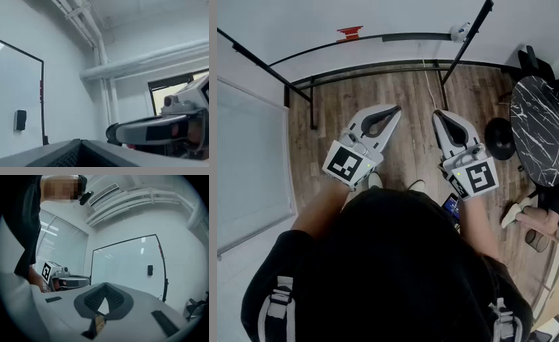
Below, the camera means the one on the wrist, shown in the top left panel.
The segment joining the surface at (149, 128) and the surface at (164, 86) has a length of 8 ft.
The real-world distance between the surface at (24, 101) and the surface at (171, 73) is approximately 9 ft.
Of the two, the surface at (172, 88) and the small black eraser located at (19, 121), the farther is the surface at (172, 88).
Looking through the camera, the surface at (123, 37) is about 8 ft away.
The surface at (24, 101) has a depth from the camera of 2 ft.
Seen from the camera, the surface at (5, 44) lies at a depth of 2 ft.
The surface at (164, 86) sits 8 ft from the camera.
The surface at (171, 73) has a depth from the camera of 8 ft.
